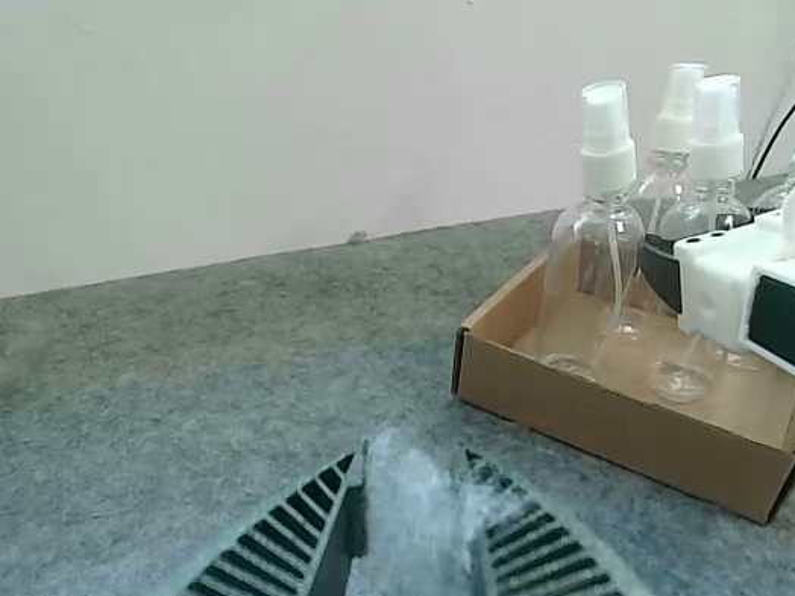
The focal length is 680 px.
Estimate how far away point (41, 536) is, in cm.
26.5
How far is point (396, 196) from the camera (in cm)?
49.3
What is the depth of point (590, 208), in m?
0.306
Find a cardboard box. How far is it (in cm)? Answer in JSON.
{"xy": [738, 448], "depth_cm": 26.7}
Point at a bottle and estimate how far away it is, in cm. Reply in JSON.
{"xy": [598, 234], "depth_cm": 30.7}
